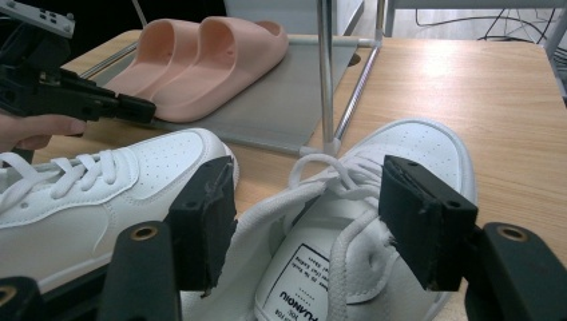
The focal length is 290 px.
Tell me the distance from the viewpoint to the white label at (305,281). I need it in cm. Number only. 14.6
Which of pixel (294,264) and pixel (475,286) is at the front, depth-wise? pixel (475,286)
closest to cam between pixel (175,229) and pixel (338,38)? pixel (175,229)
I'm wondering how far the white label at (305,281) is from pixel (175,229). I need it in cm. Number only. 9.6
